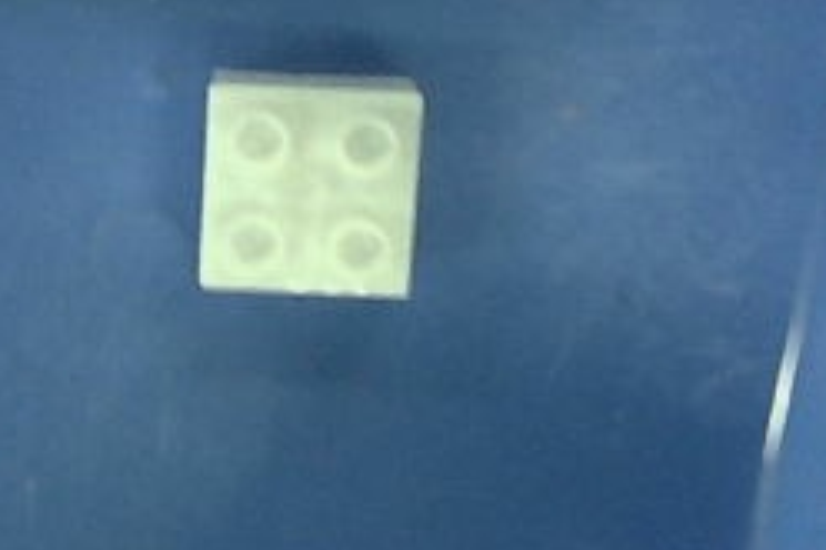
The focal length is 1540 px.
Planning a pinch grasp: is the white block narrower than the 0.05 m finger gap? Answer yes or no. Yes.
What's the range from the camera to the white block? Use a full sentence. The distance from the camera to the white block is 0.246 m.
